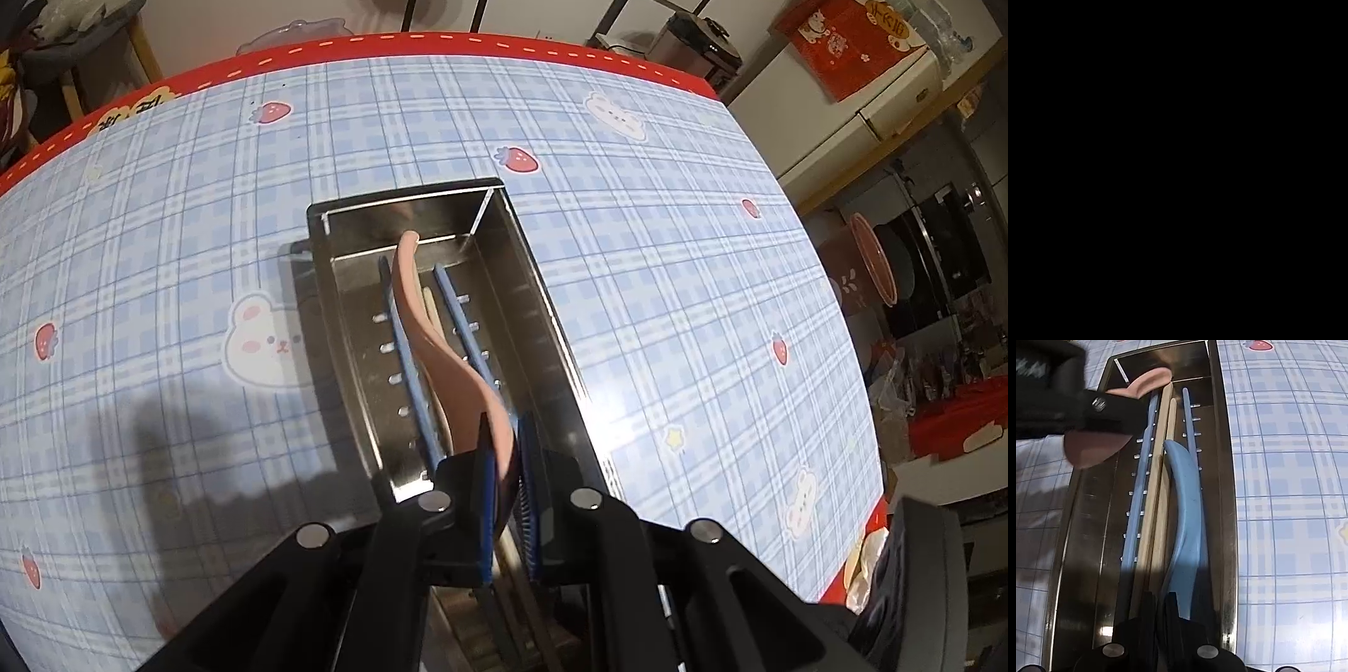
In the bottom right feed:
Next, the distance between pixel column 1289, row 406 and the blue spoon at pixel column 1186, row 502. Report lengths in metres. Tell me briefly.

0.122 meters or so.

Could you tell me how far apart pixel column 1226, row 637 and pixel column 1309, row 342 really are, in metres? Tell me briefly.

Best guess: 0.295 meters.

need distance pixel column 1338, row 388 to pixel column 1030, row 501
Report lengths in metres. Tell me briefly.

I get 0.293 meters.

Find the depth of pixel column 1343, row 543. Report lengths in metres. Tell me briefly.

Around 0.139 meters.

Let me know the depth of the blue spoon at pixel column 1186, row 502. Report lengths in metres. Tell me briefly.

Approximately 0.152 meters.

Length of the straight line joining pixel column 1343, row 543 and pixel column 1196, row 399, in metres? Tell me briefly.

Best guess: 0.159 meters.

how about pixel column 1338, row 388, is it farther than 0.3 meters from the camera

No

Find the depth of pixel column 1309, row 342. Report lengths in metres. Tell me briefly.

It's 0.227 meters away.

